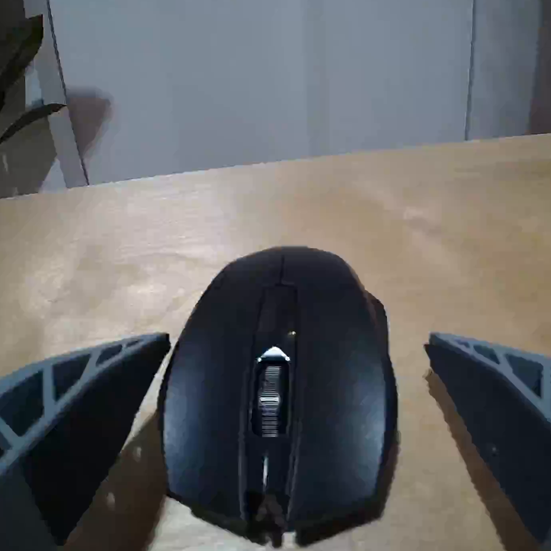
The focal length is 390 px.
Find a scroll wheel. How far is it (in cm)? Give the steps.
Location: (272, 379)
Edge pixels: (269, 437), (271, 363)
Apparent span = sqrt((271 - 269)^2 + (437 - 363)^2) = 74 px
Physical span: about 1.6 cm
Depth = focal length * physical span / apparent span = 390 * 1.6 / 74 = 8.4 cm
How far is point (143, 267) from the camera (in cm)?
20.3
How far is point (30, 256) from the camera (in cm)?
22.2
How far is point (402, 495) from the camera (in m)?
0.092
